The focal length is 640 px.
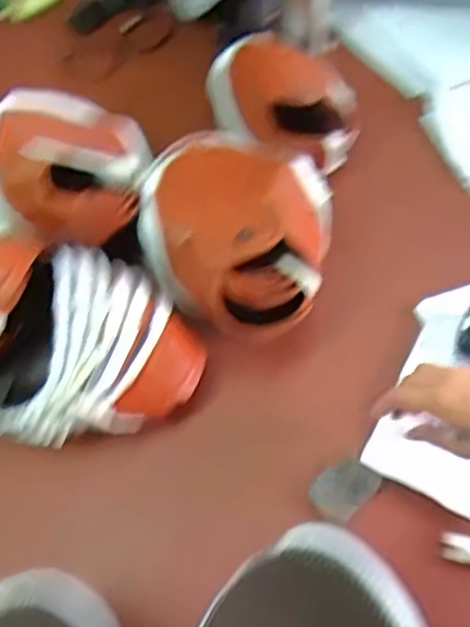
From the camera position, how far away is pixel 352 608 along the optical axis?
1.592 ft

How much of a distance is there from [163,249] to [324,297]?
20.5 centimetres

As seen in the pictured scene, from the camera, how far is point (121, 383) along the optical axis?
65.3 cm

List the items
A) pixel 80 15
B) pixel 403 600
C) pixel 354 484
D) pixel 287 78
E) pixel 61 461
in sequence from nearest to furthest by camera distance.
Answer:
pixel 403 600, pixel 354 484, pixel 61 461, pixel 287 78, pixel 80 15

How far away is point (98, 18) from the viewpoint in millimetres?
1017

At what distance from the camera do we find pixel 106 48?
3.410 feet

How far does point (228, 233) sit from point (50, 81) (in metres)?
0.55

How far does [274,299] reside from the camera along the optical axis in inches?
26.48

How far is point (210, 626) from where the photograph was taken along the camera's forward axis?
1.609 feet

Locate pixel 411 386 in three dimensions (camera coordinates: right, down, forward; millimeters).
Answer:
(164, 68, 587)

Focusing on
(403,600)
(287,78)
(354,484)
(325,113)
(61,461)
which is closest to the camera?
(403,600)

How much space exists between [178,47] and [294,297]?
2.127 ft

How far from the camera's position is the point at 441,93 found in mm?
961

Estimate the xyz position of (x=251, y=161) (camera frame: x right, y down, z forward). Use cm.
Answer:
(1.7, -15.7, 65.9)

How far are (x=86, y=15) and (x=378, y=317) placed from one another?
2.200 feet

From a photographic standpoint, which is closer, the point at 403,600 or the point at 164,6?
the point at 403,600

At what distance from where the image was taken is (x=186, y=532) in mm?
730

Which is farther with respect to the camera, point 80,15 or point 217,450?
point 80,15

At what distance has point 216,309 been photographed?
0.68 metres

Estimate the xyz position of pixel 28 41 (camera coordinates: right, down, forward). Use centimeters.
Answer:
(-32.3, -42.6, 101.0)

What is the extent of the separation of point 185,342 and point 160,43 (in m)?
0.65

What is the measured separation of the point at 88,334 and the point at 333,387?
0.31 metres

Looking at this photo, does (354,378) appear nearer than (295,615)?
No
